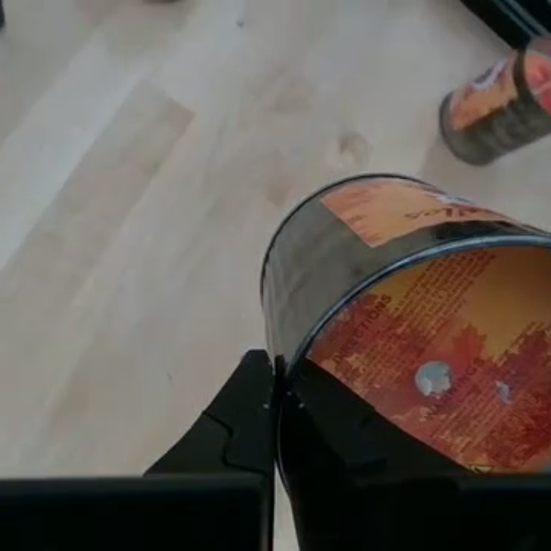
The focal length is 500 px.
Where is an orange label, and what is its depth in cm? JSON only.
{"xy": [462, 345], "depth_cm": 12.3}
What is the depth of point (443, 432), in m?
0.125
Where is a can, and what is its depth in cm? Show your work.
Pixel: (530, 97)
Edges: (496, 65), (533, 140)
Size in the image = √((533 − 496)² + (140 − 65)²) = 84 px
Actual size ≈ 6.9 cm
Distance from the camera = focal length × actual size ÷ size in the image = 500 × 6.9 ÷ 84 = 41.1 cm
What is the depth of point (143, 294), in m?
0.344
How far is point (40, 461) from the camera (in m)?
0.306
